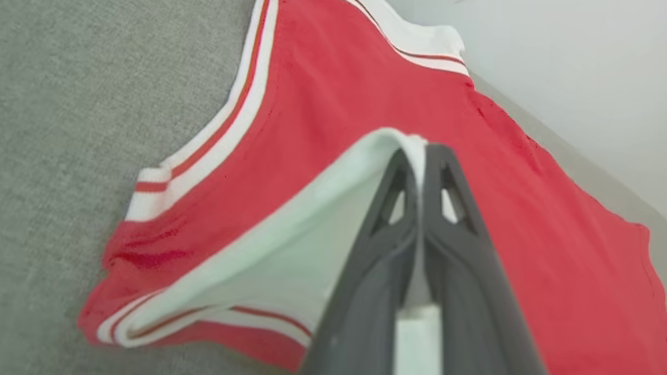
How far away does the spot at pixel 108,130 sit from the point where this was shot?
About 20.4 cm
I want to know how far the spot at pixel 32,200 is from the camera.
About 17.9 cm
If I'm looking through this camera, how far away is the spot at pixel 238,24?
About 27.9 cm
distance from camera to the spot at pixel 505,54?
About 61.3 cm
